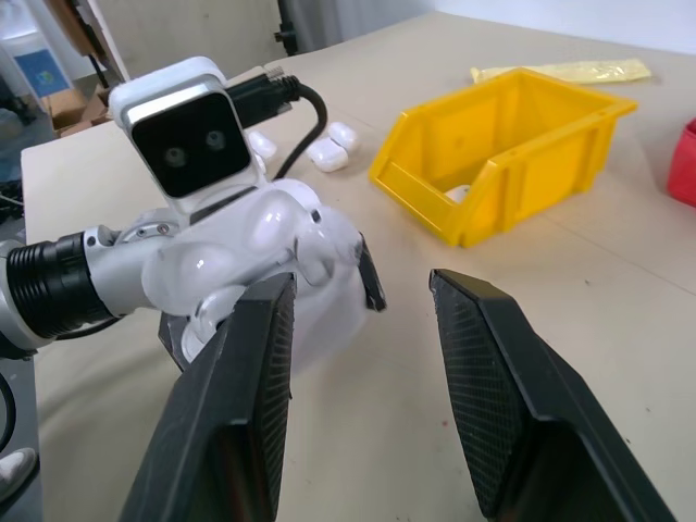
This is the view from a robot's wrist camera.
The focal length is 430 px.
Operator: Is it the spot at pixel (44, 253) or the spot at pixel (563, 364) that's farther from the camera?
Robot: spot at pixel (44, 253)
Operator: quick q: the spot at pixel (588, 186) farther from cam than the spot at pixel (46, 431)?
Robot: yes
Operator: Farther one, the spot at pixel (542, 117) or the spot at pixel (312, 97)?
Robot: spot at pixel (542, 117)
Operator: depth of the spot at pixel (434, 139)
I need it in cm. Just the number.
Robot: 39.4
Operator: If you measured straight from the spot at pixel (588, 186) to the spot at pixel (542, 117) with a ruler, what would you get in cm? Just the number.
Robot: 8.8
